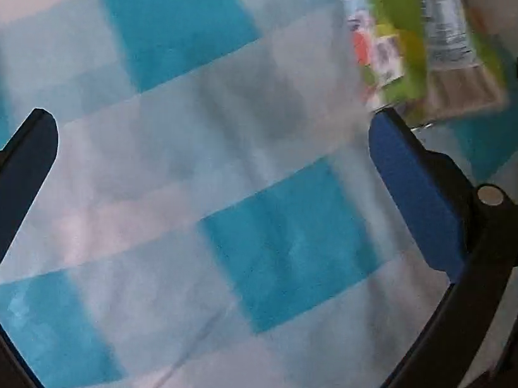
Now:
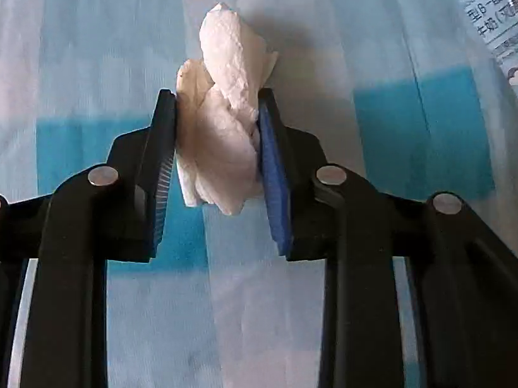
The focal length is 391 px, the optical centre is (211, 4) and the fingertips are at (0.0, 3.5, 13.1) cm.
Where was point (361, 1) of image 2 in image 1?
[189, 131]
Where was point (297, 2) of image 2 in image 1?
[123, 151]
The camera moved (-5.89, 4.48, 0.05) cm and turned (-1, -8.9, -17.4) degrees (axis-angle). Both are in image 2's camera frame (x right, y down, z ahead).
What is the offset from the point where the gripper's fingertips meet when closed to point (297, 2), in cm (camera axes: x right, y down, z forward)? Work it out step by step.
Same point in image 1: (123, 151)
Lens distortion: large, but it has little effect on this depth
Corrected for the turn = (123, 151) rotated by (1, 8.9, 17.4) degrees = (147, 116)
Disparity in x = 147 - 297 = -150 px
Pixels from centre = 147 - 211 = -64 px
Depth = (focal length · move right - pixels from centre · move ahead) / disparity = (391 · (-5.89) - (-64) · 0.05) / (-150) = (-2302.99 - (-3.2)) / (-150) = -2299.79 / (-150) = 15.3 cm
Right of the camera = (x - centre x) · depth / focal length = (297 - 211) · 15.3 / 391 = 3.4 cm
Down from the camera = (y - centre y) · depth / focal length = (2 - 4) · 15.3 / 391 = -0.1 cm
Offset = (right, down, depth) - fingertips = (3.4, -0.1, 15.3) - (0.0, 3.5, 13.1) = (3.4, -3.6, 2.2) cm
If I closed now, would that point be between the fingertips? no
